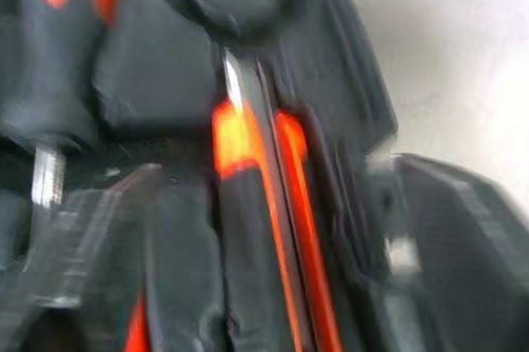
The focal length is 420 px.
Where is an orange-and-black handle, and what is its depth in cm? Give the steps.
Pixel: (67, 3)
Edges: (22, 25), (103, 35)
Apparent size = sqrt((103 - 22)**2 + (35 - 25)**2) = 82 px
Actual size ~ 2.6 cm
Distance = focal length * actual size / apparent size = 420 * 2.6 / 82 = 13.3 cm
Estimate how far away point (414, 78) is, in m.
0.163
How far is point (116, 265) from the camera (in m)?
0.068
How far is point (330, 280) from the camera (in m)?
0.110
